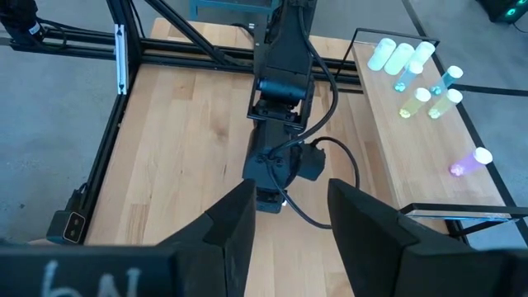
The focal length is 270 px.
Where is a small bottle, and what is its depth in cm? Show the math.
Position in the image: (421, 97)
Edge pixels: (401, 115), (427, 90)
Apparent span = sqrt((427 - 401)^2 + (115 - 90)^2) = 36 px
True span: about 6.4 cm
Distance from the camera = focal length * true span / apparent span = 270 * 6.4 / 36 = 48.0 cm
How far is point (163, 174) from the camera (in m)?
0.537
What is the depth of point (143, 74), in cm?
66.2
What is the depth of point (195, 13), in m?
1.905
